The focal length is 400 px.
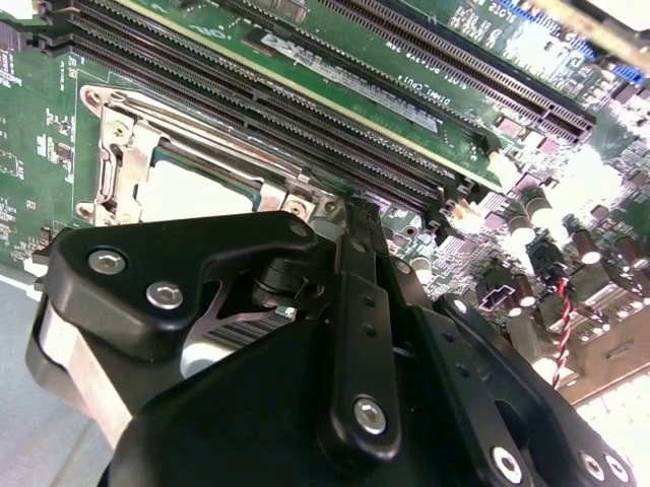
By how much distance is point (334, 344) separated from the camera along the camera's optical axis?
0.078 meters

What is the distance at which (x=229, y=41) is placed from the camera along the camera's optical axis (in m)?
0.096

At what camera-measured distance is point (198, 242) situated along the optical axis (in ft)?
0.300

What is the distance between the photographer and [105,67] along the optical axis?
0.134 metres

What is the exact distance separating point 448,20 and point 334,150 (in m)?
0.052

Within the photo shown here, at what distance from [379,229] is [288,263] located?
0.044m

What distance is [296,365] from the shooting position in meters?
0.076

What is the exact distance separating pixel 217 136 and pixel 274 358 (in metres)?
0.093

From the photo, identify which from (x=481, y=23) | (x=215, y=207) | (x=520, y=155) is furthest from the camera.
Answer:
(x=215, y=207)

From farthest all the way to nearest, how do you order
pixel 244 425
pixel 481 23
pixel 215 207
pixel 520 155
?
pixel 215 207
pixel 520 155
pixel 481 23
pixel 244 425

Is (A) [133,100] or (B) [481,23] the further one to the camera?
(A) [133,100]

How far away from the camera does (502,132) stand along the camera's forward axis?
12.9 centimetres

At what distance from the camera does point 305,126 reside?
0.436ft

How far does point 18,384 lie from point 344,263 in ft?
0.548

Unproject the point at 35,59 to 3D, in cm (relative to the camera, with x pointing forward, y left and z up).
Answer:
(13.5, 9.8, 6.2)

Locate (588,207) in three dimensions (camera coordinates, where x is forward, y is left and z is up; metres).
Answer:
(0.142, -0.094, 0.012)

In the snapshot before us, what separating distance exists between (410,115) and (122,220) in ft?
0.408

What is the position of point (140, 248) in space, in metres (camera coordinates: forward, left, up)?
(0.082, 0.037, -0.002)

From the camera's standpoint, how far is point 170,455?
52 millimetres

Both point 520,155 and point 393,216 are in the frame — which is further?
point 393,216

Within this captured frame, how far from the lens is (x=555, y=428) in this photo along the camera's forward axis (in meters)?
0.085

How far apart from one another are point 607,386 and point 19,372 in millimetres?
244

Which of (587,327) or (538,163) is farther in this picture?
(587,327)
